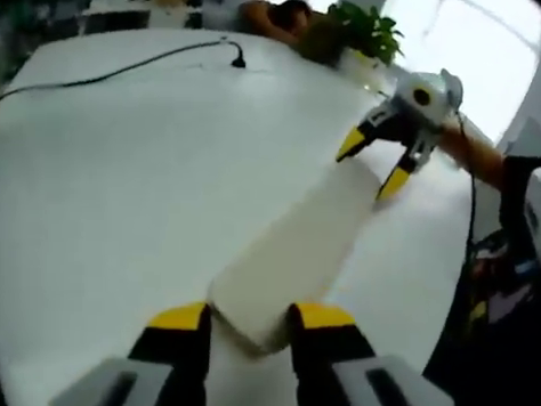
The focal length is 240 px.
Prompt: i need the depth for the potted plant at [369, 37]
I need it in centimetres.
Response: approximately 76.0 centimeters

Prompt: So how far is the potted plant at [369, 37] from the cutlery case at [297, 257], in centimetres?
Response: approximately 102.9 centimeters

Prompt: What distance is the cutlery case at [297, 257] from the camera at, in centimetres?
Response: approximately 15.3 centimeters

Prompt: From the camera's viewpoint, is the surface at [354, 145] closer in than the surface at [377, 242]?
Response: no

